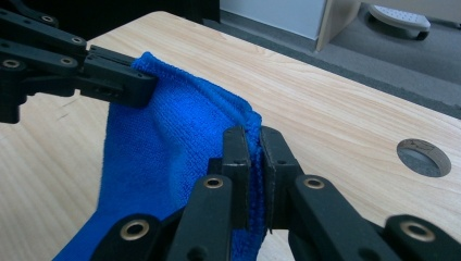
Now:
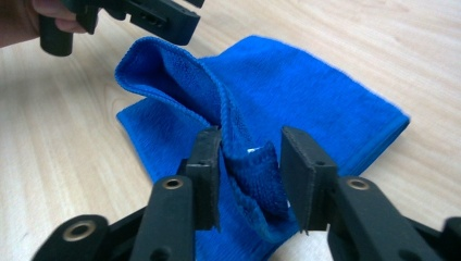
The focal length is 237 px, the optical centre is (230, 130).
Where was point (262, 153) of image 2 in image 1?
moved
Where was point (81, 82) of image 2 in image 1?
out of view
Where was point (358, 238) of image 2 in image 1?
on the gripper
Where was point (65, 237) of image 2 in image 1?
on the gripper
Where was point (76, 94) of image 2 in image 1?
out of view
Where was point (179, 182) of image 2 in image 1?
on the gripper
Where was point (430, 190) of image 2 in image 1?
out of view
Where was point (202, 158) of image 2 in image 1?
on the gripper
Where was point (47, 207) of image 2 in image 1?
out of view
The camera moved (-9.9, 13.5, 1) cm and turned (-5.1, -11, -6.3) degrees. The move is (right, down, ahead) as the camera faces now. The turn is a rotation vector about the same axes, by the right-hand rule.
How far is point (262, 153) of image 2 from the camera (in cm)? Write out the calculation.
Match in image 1: it moved, so can't triangulate
Estimated depth ≈ 9.2 cm
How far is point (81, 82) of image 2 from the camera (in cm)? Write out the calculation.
Match in image 1: out of view, so can't triangulate
Estimated depth ≈ 23.8 cm
